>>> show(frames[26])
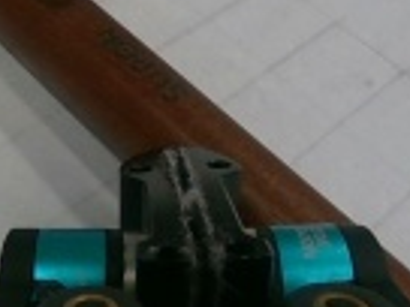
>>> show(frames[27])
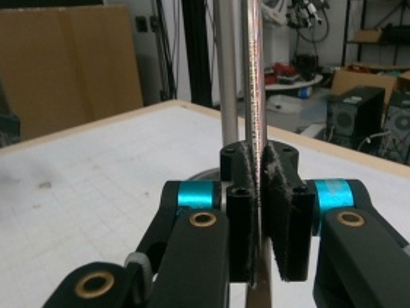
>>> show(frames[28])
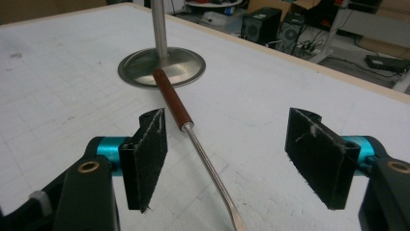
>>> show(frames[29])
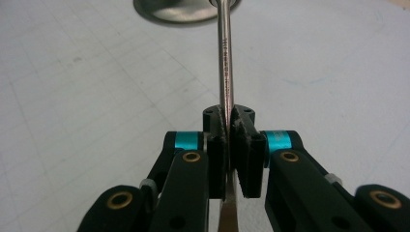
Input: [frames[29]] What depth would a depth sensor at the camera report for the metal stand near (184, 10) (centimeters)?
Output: That's 25.7 cm.
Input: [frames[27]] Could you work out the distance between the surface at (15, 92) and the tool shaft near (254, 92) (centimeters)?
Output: About 187.8 cm.
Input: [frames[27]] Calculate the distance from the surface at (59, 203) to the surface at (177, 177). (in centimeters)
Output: Somewhere around 15.1 cm.
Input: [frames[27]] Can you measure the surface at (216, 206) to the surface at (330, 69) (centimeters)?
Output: I get 331.0 cm.
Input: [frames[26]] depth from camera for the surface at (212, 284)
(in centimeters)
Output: Maybe 7.5 cm.
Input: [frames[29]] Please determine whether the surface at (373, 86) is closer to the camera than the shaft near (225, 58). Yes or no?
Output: No.
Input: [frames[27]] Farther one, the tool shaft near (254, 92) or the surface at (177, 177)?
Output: The surface at (177, 177), I'd say.
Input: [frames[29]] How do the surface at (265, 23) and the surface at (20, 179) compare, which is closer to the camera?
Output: Going with the surface at (20, 179).
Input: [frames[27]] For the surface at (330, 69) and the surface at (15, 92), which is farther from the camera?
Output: The surface at (330, 69) is farther.
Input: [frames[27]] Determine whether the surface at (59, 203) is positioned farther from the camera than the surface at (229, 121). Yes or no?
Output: Yes.
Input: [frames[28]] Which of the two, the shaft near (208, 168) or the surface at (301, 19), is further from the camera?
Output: Probably the surface at (301, 19).
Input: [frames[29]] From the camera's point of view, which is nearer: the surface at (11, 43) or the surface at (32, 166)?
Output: The surface at (32, 166), it seems.
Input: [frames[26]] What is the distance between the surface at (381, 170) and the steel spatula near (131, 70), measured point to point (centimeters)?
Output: Straight line: 5.6 cm.
